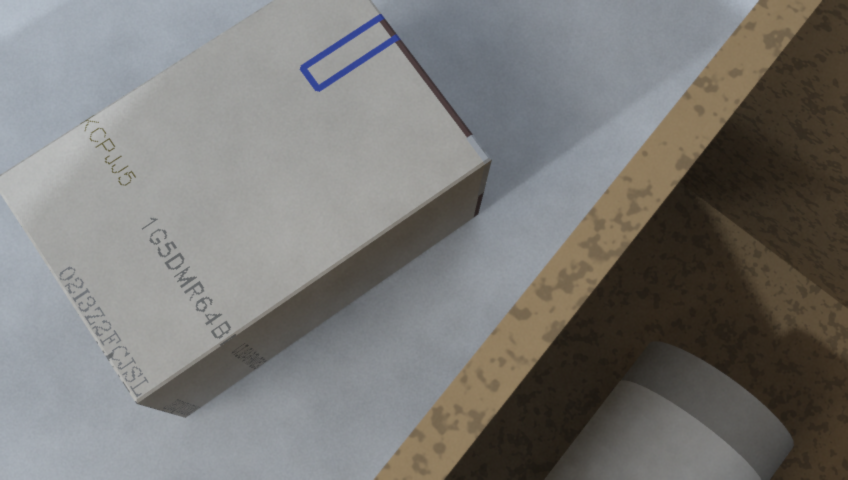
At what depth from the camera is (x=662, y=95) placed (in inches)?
14.38

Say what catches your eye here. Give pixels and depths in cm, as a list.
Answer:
- box [247,195]: 29.0 cm

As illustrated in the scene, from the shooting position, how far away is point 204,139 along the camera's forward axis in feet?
0.964

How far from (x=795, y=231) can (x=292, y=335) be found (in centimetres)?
16.0

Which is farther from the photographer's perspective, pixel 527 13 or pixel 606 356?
pixel 527 13

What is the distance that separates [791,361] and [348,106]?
16.7 cm

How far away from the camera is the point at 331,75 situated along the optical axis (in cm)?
29.8

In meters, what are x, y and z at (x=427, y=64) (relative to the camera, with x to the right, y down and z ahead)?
(0.001, -0.061, 0.367)

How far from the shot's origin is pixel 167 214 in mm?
289

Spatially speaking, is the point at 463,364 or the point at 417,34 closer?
the point at 463,364

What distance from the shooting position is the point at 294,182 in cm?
29.1

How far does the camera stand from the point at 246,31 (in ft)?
0.988

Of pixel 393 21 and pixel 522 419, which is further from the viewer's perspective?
pixel 393 21

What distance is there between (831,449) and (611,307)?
0.082m

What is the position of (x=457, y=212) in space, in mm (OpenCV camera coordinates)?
(10, -9, 329)

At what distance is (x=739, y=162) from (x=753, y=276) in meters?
0.052

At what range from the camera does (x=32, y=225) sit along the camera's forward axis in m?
0.288

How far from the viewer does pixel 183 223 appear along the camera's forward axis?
288mm
